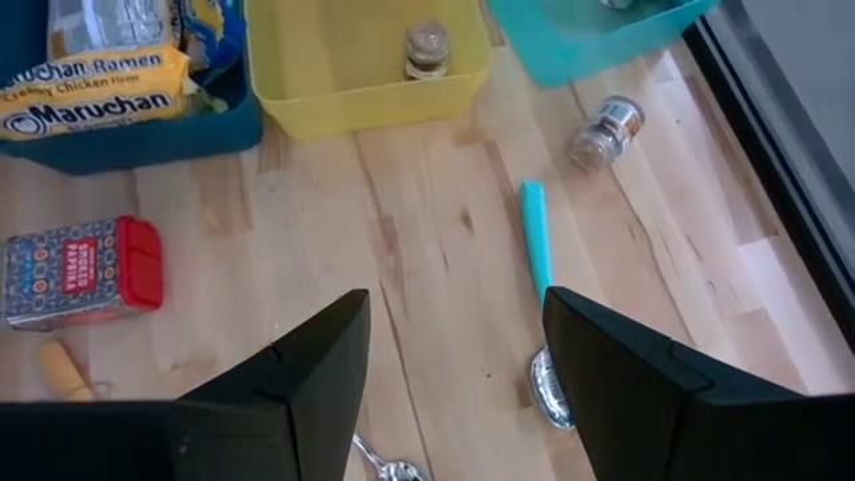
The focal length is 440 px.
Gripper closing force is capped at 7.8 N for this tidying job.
Query: distance camera the teal-handled spoon @ x=535, y=254
Report lengths in cm. Tell me briefly.
Result: Maybe 35.3cm.
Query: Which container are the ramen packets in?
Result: The ramen packets are in the dark blue bin.
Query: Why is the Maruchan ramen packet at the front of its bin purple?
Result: It isn't purple; it's yellow-orange.
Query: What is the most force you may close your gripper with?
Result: I may close my gripper with at most 7.8 N.
Query: To get my fingers lined up with the teal-handled spoon @ x=535, y=254, which way and how far do I move sideways (cm)? Tell me briefly.
Result: 7.8cm right to line up with the teal-handled spoon @ x=535, y=254.
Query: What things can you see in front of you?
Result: I can see a few plastic bins, ramen packets, a smoked paprika tin, small jars and spoons on a wooden surface.
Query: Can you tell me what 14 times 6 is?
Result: 84
